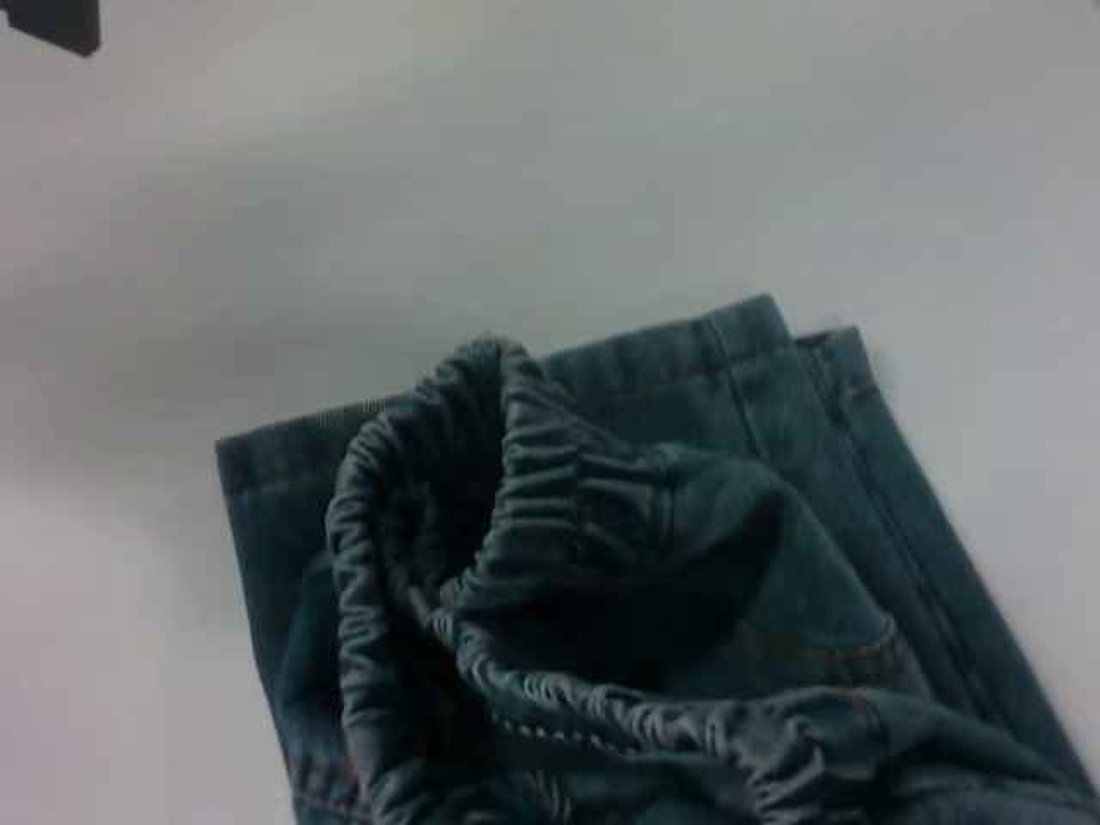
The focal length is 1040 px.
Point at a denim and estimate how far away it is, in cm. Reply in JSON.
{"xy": [647, 576], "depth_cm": 25.1}
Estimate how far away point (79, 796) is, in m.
0.273
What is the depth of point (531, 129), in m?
0.353
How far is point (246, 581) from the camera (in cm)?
26.3
